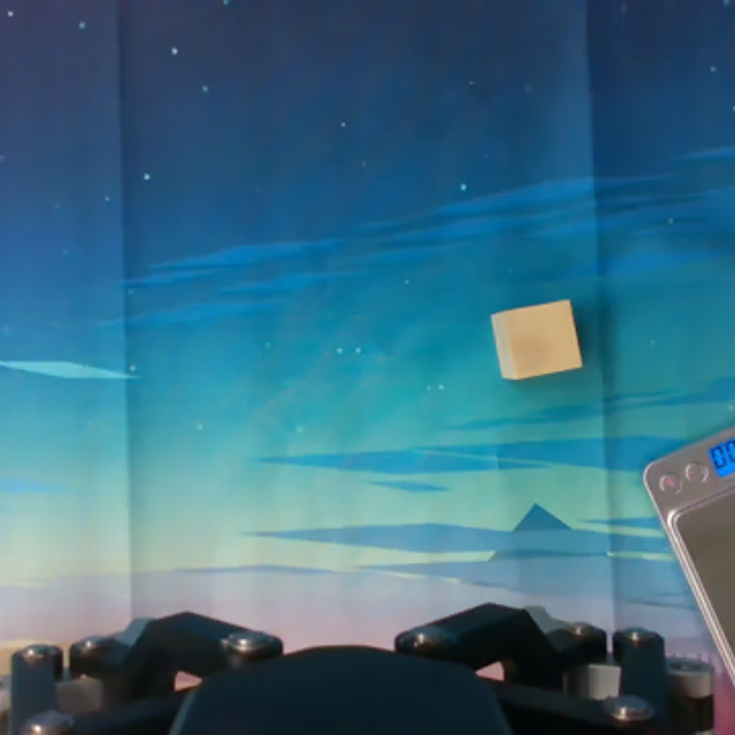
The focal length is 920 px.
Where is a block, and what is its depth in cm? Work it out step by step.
Location: (537, 346)
Endpoints: (496, 348), (576, 333)
Span in the image = sqrt((576 - 496)^2 + (348 - 333)^2) = 81 px
Actual span ≈ 3.6 cm
Depth = focal length * actual span / span in the image = 920 * 3.6 / 81 = 40.9 cm
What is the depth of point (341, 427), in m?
0.42
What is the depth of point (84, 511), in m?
0.42
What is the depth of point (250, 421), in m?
0.42
